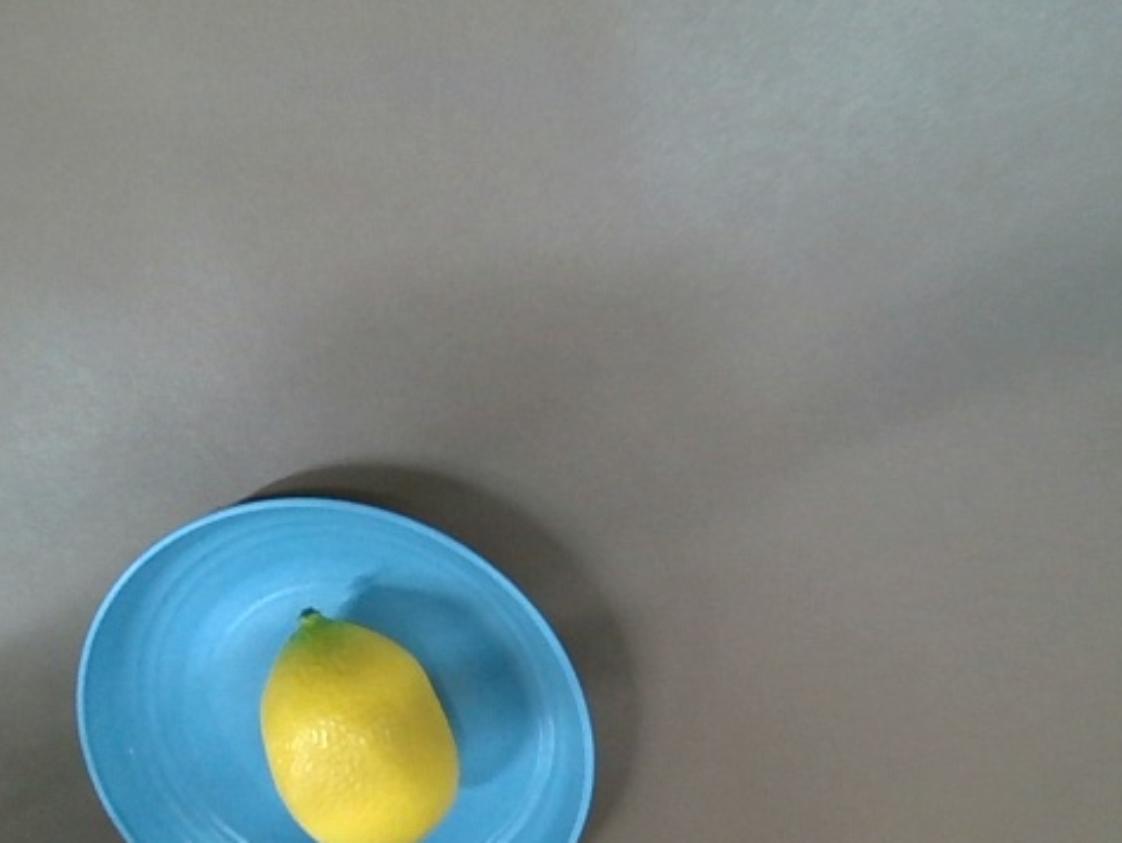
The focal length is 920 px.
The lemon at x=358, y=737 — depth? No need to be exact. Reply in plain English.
About 299 millimetres from the camera.
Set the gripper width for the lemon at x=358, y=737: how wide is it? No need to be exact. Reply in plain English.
74 millimetres or so.
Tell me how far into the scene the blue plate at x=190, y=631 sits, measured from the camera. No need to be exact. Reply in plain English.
About 351 millimetres from the camera.
